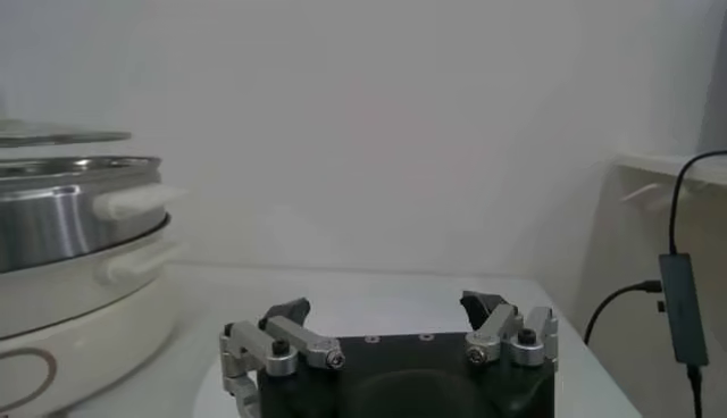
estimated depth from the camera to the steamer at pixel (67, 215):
13.4 inches.
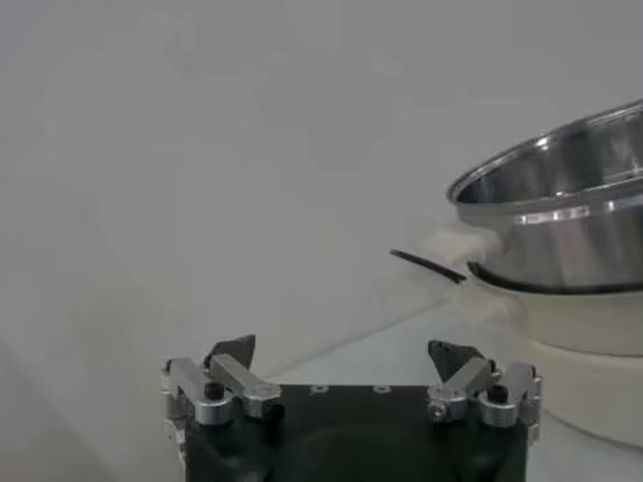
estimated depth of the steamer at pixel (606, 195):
11.0 inches.
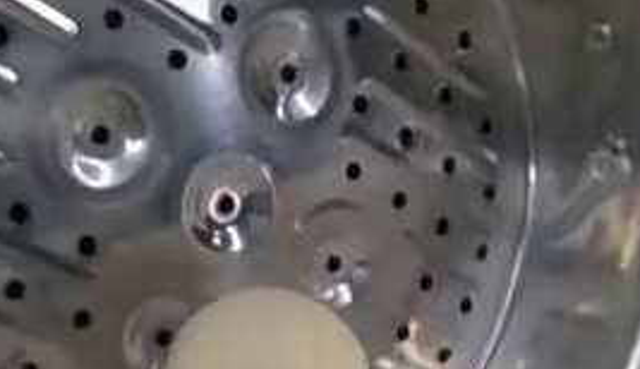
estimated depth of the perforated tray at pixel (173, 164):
10.5 inches.
